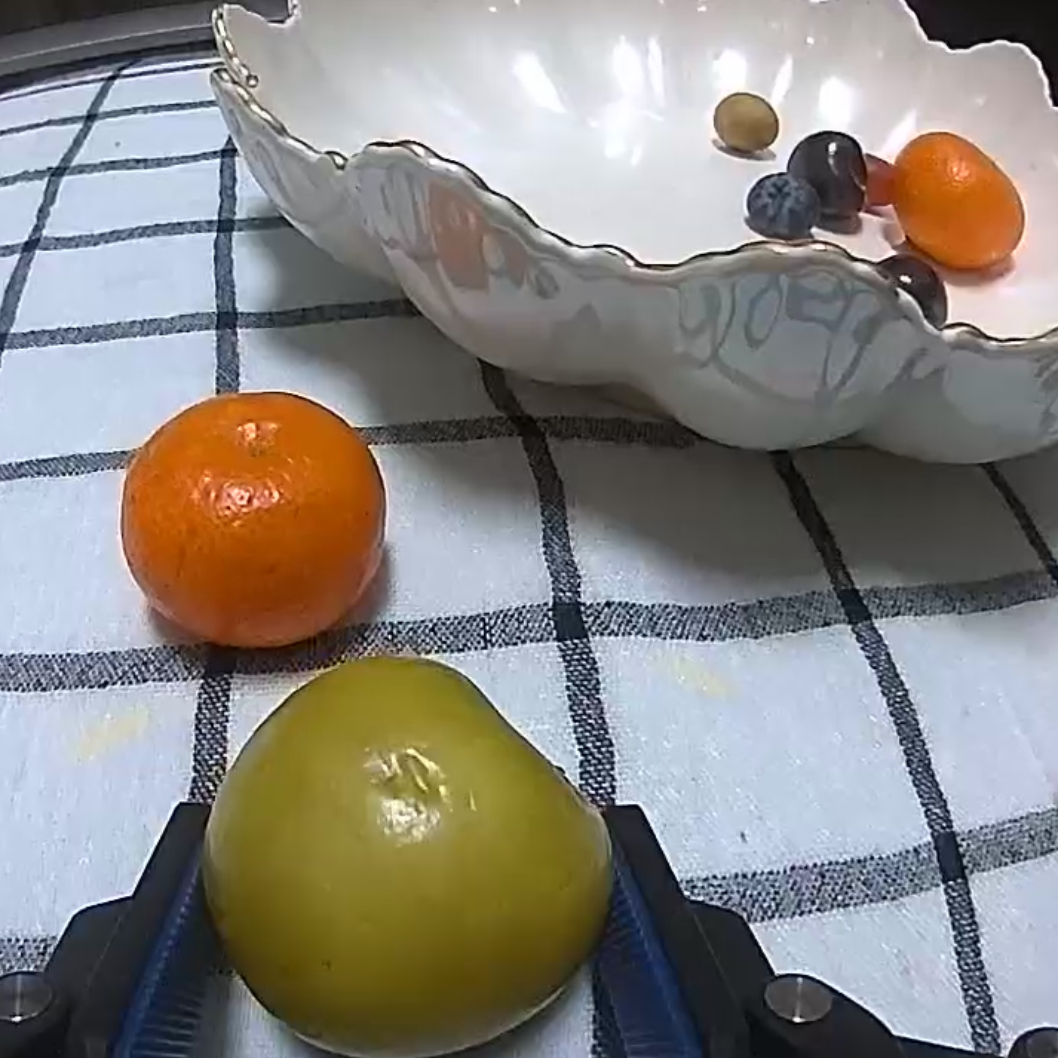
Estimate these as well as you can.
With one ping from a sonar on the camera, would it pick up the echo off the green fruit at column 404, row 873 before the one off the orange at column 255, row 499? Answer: yes
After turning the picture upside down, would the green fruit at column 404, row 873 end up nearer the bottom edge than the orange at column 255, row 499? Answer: no
